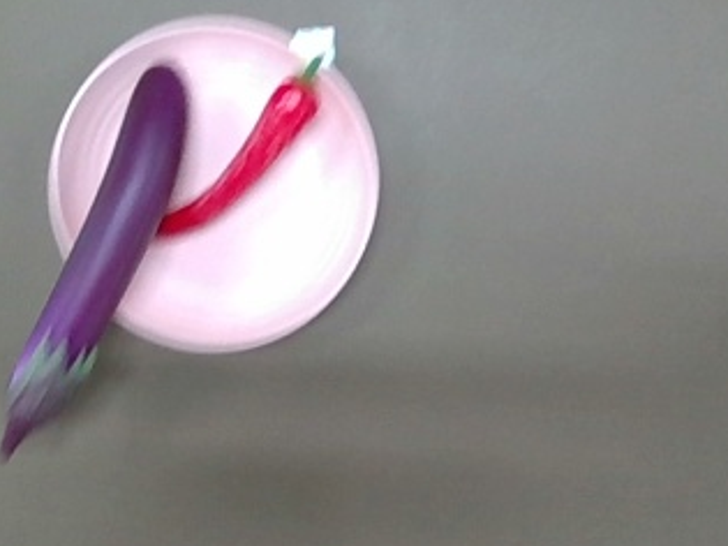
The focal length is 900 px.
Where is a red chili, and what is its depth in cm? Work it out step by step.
Position in the image: (292, 105)
Endpoints: (183, 232), (313, 81)
Apparent span = sqrt((313 - 183)^2 + (232 - 81)^2) = 199 px
True span: about 12.3 cm
Distance = focal length * true span / apparent span = 900 * 12.3 / 199 = 55.6 cm
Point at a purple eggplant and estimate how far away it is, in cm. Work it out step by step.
Position in the image: (132, 197)
Endpoints: (28, 434), (179, 79)
Apparent span = sqrt((179 - 28)^2 + (434 - 79)^2) = 386 px
True span: about 22.9 cm
Distance = focal length * true span / apparent span = 900 * 22.9 / 386 = 53.4 cm
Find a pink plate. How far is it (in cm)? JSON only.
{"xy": [241, 283], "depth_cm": 56.5}
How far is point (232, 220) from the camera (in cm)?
56.3
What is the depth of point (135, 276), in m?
0.558
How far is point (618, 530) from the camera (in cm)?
58.6
